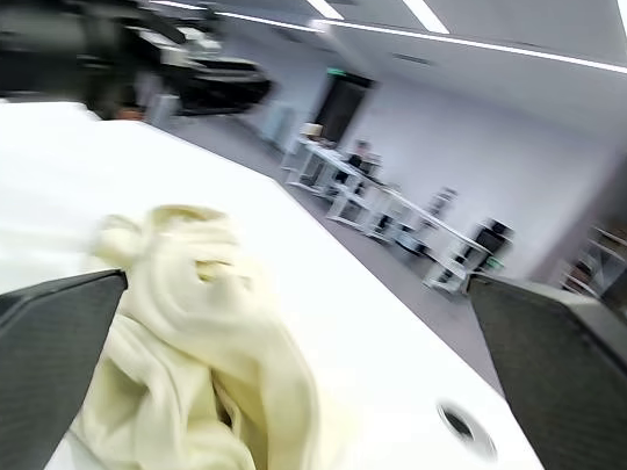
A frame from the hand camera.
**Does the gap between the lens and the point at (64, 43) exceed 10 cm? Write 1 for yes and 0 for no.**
1

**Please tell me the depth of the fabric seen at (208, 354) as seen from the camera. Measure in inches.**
The camera is 6.5 in from the fabric seen at (208, 354).

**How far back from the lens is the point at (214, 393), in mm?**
Looks like 171 mm.

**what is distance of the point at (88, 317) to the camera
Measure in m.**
About 0.078 m.

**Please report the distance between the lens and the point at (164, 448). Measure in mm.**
I'd estimate 138 mm.

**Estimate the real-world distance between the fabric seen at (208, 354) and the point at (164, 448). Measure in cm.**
roughly 4.2 cm

